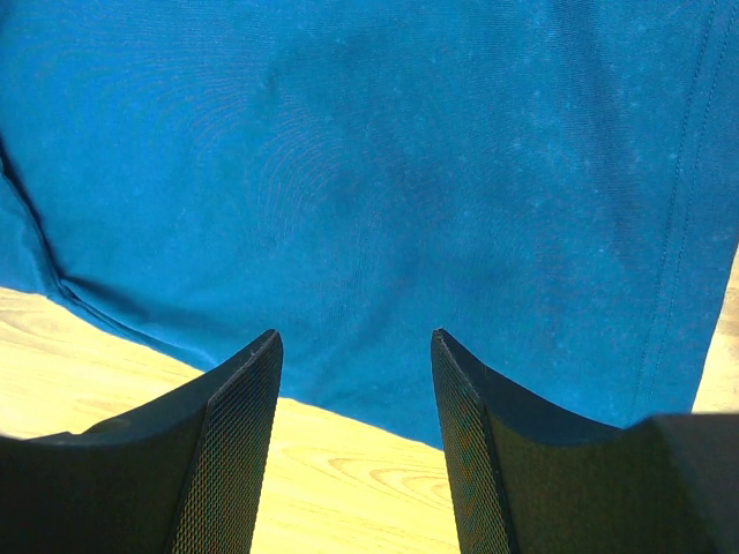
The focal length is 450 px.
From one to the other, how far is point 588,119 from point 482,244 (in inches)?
2.75

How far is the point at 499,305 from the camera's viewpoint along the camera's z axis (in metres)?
0.228

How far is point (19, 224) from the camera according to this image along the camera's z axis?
0.966ft

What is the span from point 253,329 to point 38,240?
0.158 m

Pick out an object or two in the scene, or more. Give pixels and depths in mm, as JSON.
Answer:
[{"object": "navy hem", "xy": [360, 417], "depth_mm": 282}]

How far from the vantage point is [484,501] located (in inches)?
3.17

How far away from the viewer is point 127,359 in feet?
1.080

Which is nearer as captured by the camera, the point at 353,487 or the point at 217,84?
the point at 217,84

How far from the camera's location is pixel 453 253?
22.6 cm

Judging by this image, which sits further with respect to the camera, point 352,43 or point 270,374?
point 352,43

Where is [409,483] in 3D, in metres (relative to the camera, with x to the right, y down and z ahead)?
(0.024, 0.131, 0.290)

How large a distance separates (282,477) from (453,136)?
0.850 feet

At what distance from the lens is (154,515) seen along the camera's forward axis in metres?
0.065

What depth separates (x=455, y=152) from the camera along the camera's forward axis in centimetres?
20.8

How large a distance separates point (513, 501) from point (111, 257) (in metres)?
0.300

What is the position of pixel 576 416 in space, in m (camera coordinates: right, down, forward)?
(0.036, 0.024, 0.080)

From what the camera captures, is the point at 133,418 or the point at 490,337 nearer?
the point at 133,418

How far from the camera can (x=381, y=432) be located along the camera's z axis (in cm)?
28.2
